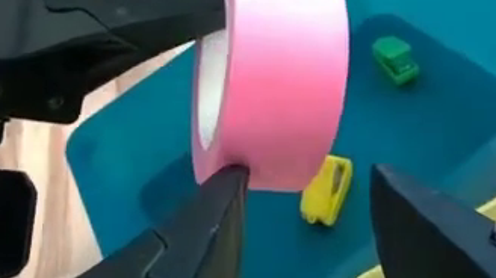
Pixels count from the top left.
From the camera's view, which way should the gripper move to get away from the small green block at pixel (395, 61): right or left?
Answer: left
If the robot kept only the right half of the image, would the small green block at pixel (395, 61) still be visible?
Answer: yes
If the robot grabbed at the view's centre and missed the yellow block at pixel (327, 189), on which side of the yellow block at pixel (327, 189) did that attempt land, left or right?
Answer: left
